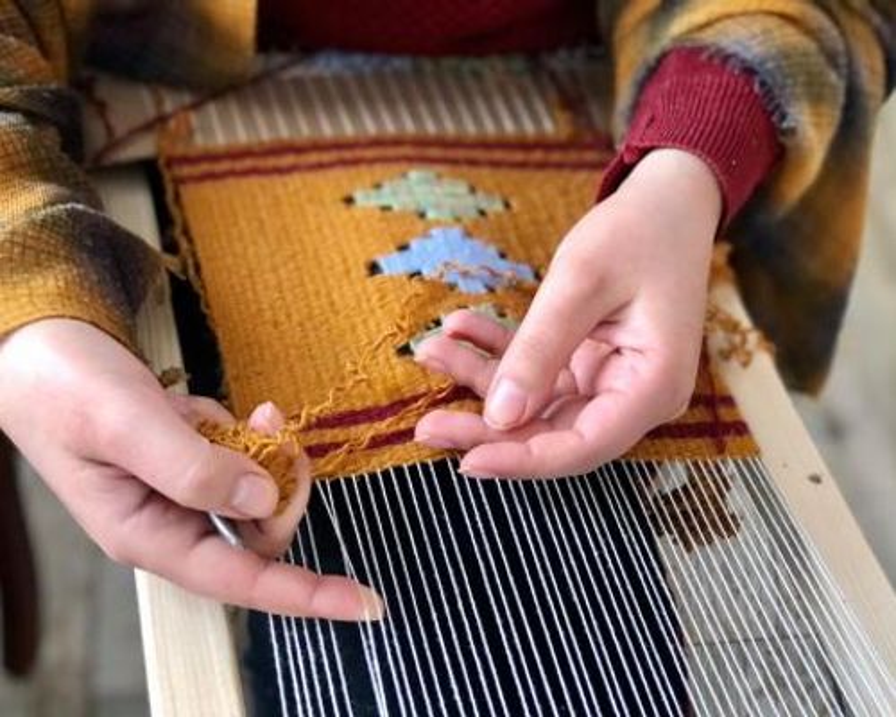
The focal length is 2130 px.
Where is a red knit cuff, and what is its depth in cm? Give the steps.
Location: (701, 124)
Opposite edges: (638, 104), (780, 151)
Apparent size = sqrt((780 - 638)**2 + (151 - 104)**2) = 150 px
Real size ~ 5.9 cm
Distance = focal length * real size / apparent size = 2130 * 5.9 / 150 = 83.8 cm
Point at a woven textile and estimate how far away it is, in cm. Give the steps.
Location: (384, 278)
Opposite edges: (185, 241), (728, 397)
Apparent size = sqrt((728 - 185)**2 + (397 - 241)**2) = 565 px
Real size ~ 22.1 cm
Distance = focal length * real size / apparent size = 2130 * 22.1 / 565 = 83.3 cm
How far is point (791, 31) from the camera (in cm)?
85.9
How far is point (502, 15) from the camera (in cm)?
91.8
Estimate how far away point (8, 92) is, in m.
0.798
